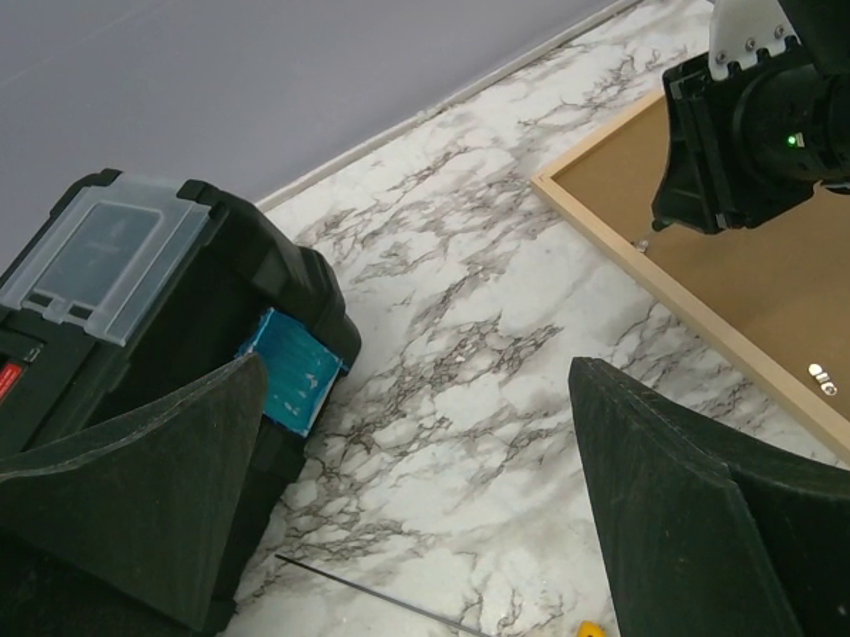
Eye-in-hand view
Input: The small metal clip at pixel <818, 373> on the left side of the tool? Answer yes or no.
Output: no
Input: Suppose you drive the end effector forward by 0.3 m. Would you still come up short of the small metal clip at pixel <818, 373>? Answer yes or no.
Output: no
